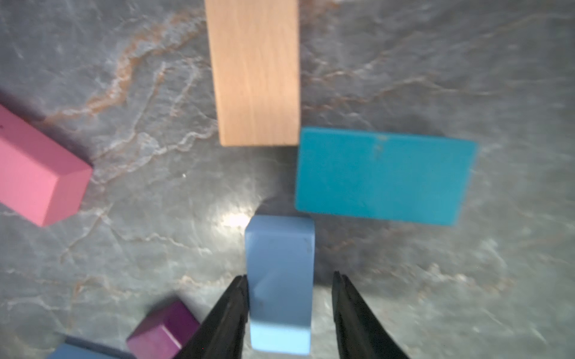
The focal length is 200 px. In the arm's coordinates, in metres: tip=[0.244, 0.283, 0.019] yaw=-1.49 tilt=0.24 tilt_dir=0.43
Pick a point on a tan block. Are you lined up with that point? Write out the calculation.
Tan block: pixel (255, 71)
Going straight down, the gripper lands at: (289, 290)
Offset right in the picture ≈ -0.011 m
Offset up in the picture ≈ 0.087 m
Picture right, in the arm's axes = (cos(yaw), sin(yaw)) = (cos(-1.49), sin(-1.49)) = (0.081, -0.997)
Picture up, in the arm's axes = (-sin(yaw), cos(yaw)) = (0.997, 0.081)
Move = offset right × picture right + offset up × picture up = -0.011 × (0.081, -0.997) + 0.087 × (0.997, 0.081) = (0.086, 0.018) m
Goal = tip + move = (0.244, 0.283) + (0.086, 0.018) = (0.330, 0.301) m
Length of the move = √(0.086² + 0.018²) = 0.088 m
Lined up (within 0.02 m)? 0.088 ≥ 0.02, so no
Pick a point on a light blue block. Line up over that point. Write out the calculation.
Light blue block: pixel (279, 279)
Going straight down, the gripper lands at: (289, 290)
Offset right in the picture ≈ -0.004 m
Offset up in the picture ≈ 0.010 m
Picture right, in the arm's axes = (cos(yaw), sin(yaw)) = (cos(-1.49), sin(-1.49)) = (0.081, -0.997)
Picture up, in the arm's axes = (-sin(yaw), cos(yaw)) = (0.997, 0.081)
Move = offset right × picture right + offset up × picture up = -0.004 × (0.081, -0.997) + 0.010 × (0.997, 0.081) = (0.010, 0.005) m
Goal = tip + move = (0.244, 0.283) + (0.010, 0.005) = (0.254, 0.288) m
Length of the move = √(0.010² + 0.005²) = 0.011 m
Lined up already (within 0.02 m)? 0.011 < 0.02, so yes
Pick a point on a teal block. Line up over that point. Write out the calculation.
Teal block: pixel (382, 176)
Going straight down, the gripper lands at: (289, 290)
Offset right in the picture ≈ 0.034 m
Offset up in the picture ≈ 0.054 m
Picture right, in the arm's axes = (cos(yaw), sin(yaw)) = (cos(-1.49), sin(-1.49)) = (0.081, -0.997)
Picture up, in the arm's axes = (-sin(yaw), cos(yaw)) = (0.997, 0.081)
Move = offset right × picture right + offset up × picture up = 0.034 × (0.081, -0.997) + 0.054 × (0.997, 0.081) = (0.057, -0.030) m
Goal = tip + move = (0.244, 0.283) + (0.057, -0.030) = (0.301, 0.253) m
Length of the move = √(0.057² + (-0.030)²) = 0.064 m
Lined up already (within 0.02 m)? 0.064 ≥ 0.02, so no
